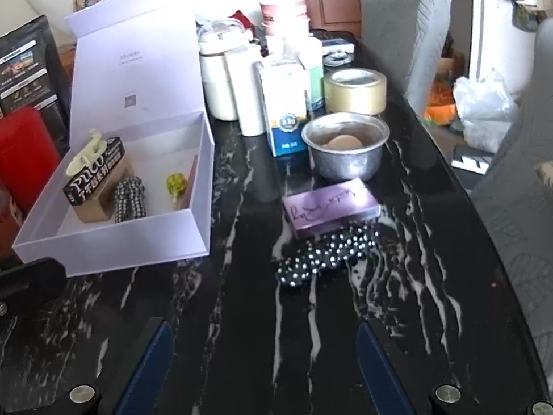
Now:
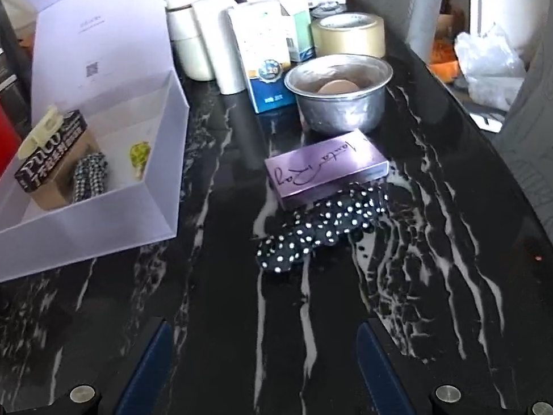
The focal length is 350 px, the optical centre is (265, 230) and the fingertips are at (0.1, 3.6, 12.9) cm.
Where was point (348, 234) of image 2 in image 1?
[346, 260]
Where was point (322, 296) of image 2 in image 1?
[324, 305]
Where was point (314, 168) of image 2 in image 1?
[322, 208]
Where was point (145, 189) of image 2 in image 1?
[190, 215]
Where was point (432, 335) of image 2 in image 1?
[406, 335]
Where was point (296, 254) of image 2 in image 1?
[306, 272]
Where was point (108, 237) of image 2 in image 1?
[148, 251]
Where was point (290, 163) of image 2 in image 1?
[304, 203]
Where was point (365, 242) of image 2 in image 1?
[358, 267]
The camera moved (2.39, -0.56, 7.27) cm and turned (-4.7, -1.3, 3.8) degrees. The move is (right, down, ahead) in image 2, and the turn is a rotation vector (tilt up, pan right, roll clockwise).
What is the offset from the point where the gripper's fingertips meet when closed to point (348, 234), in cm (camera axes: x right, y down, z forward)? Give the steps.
In image 1: (346, 260)
Lens distortion: small
Without the rotation = (346, 260) rotated by (4.7, 1.3, -3.8) degrees = (355, 226)
Disparity in y = 226 - 234 = -8 px, too small to triangulate
Depth by eye ≈ 23.9 cm
Right of the camera = (x - centre x) × depth / focal length = (348 - 265) × 23.9 / 350 = 5.7 cm
Down from the camera = (y - centre y) × depth / focal length = (234 - 230) × 23.9 / 350 = 0.3 cm
From the fingertips = (right, down, depth) - fingertips = (5.7, 0.3, 23.9) - (0.1, 3.6, 12.9) = (5.6, -3.3, 11.0) cm
Is that point where the fingertips would close? no
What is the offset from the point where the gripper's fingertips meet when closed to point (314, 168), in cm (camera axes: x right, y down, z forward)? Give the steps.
In image 1: (322, 208)
Lens distortion: small
Without the rotation = (322, 208) rotated by (4.7, 1.3, -3.8) degrees = (328, 175)
Disparity in x = 328 - 314 = 14 px
Pixels from centre = 328 - 265 = 63 px
Depth = (focal length × move right - pixels from centre × move ahead) / disparity = (350 × 2.39 - 63 × 7.27) / 14 = (836.5 - 458.01) / 14 = 378.49 / 14 = 27.0 cm
Right of the camera = (x - centre x) × depth / focal length = (314 - 265) × 27.0 / 350 = 3.8 cm
Down from the camera = (y - centre y) × depth / focal length = (168 - 230) × 27.0 / 350 = -4.8 cm
From the fingertips = (right, down, depth) - fingertips = (3.8, -4.8, 27.0) - (0.1, 3.6, 12.9) = (3.7, -8.4, 14.1) cm
Is that point where the fingertips would close? no
